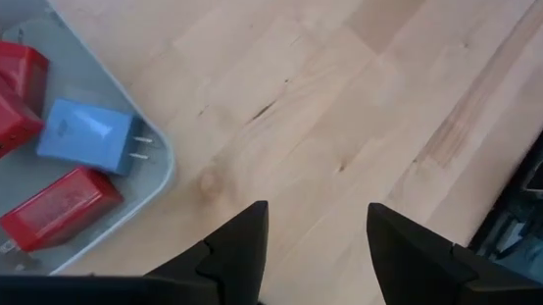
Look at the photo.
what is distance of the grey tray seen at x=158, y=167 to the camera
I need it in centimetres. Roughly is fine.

26

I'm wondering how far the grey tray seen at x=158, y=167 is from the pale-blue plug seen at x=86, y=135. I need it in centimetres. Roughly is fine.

6

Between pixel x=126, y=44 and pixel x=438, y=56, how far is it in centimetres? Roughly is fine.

30

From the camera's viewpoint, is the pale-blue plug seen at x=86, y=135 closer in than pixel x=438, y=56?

yes

